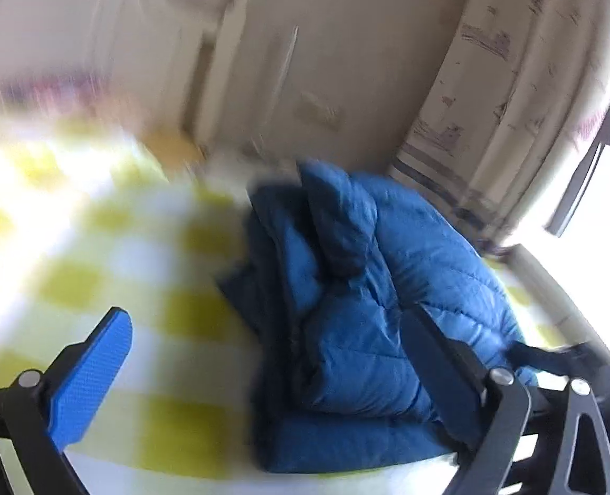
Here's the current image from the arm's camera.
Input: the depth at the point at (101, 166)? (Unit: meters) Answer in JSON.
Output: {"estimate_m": 0.340}
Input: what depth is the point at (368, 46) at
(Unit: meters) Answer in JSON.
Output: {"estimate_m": 1.018}
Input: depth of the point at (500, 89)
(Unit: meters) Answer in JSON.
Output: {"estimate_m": 0.768}
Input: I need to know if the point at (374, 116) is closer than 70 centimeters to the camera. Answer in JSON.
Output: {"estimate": false}
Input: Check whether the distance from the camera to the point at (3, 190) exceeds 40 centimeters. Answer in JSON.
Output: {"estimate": false}
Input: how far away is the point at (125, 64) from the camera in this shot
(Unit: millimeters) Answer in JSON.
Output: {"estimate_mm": 858}
